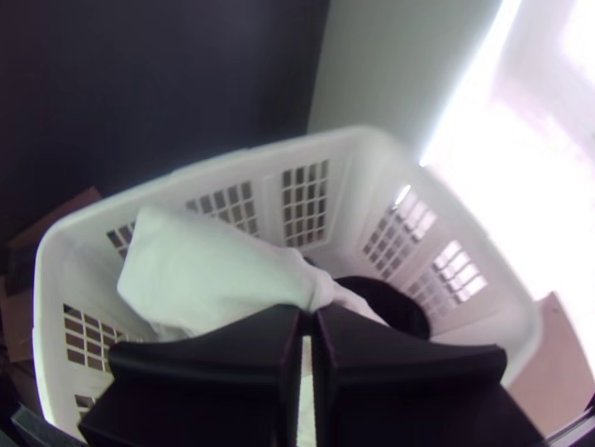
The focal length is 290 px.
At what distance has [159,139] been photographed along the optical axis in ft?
2.819

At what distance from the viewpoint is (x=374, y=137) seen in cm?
42.1

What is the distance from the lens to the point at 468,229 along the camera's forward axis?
329 millimetres

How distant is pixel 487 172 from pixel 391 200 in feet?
0.933

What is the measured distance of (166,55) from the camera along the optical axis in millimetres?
644

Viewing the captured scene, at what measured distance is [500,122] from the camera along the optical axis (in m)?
0.442

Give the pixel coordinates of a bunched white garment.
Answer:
[202, 269]

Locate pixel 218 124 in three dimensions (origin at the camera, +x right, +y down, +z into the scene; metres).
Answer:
(-0.283, -0.353, 0.950)

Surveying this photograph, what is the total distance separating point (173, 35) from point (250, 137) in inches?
20.87

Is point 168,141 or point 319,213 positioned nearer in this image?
point 319,213

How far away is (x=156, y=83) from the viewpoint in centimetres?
69.8

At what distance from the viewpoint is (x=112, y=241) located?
0.343 m

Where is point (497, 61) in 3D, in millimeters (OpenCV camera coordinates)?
(384, -319, 386)

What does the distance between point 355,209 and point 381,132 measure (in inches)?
5.81

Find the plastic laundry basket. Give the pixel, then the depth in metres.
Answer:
(346, 165), 0.453 metres

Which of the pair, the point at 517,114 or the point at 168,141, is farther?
the point at 168,141

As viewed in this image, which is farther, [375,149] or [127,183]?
[127,183]

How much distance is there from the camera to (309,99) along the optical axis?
1.062 m

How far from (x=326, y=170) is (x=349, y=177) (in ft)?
0.164
